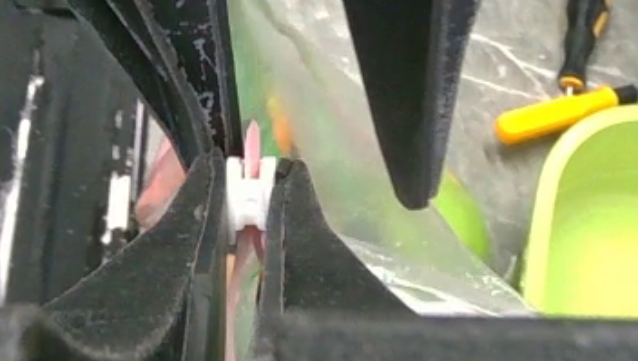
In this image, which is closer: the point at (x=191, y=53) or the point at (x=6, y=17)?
point at (x=191, y=53)
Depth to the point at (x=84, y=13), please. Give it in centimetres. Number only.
17.3
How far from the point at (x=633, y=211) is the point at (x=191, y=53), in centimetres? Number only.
39.4
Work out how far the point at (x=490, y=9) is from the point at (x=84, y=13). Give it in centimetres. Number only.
38.0
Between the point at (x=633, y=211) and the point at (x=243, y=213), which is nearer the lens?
point at (x=243, y=213)
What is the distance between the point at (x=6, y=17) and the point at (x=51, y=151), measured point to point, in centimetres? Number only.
9.3
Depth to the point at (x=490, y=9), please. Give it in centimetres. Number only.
50.8
